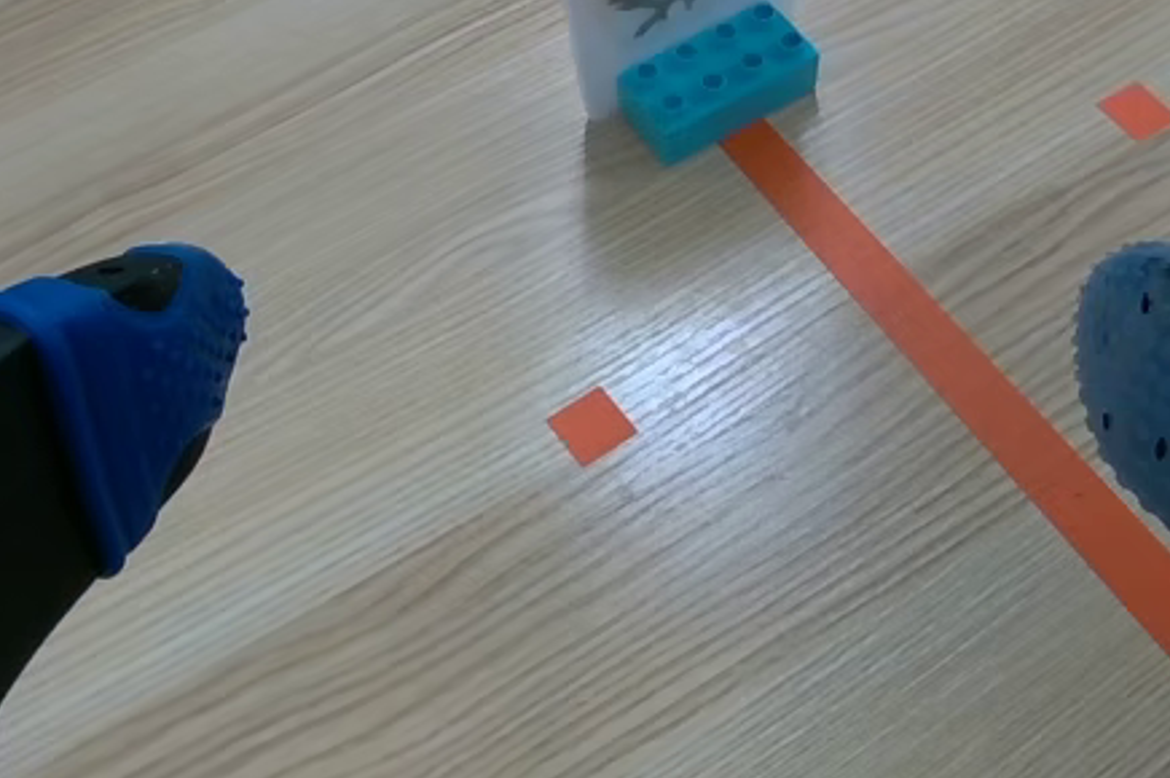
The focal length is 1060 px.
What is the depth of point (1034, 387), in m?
0.310
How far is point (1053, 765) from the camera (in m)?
0.256
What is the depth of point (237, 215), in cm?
38.3
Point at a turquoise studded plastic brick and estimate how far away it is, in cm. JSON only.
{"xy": [739, 71], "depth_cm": 36.4}
